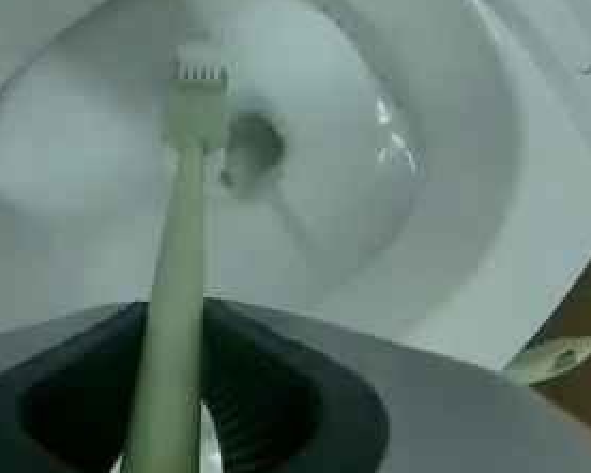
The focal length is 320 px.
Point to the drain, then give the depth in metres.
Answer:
(247, 155), 0.354 metres

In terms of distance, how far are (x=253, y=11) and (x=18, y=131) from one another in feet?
0.80

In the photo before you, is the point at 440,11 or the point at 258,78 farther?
the point at 258,78

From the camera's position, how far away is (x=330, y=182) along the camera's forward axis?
328 millimetres

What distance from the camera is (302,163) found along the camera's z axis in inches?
13.39

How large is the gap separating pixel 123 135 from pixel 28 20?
150 mm

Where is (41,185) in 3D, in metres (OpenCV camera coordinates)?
(-0.228, -0.035, 0.234)

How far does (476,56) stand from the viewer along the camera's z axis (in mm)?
158

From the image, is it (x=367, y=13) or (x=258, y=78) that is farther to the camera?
(x=258, y=78)

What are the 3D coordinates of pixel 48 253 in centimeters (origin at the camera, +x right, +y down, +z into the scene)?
(-22.5, 3.0, 25.0)

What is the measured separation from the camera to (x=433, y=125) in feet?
0.69

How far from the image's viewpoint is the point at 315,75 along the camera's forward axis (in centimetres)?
28.3

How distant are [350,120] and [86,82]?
0.24 meters

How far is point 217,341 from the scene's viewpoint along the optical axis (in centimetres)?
10.2

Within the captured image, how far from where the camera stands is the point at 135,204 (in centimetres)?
30.0

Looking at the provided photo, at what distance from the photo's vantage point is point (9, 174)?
21.0 centimetres

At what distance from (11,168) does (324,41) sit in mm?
310

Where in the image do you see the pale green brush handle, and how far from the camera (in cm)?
[165,328], 10.4 cm

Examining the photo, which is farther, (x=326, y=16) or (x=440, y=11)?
(x=326, y=16)
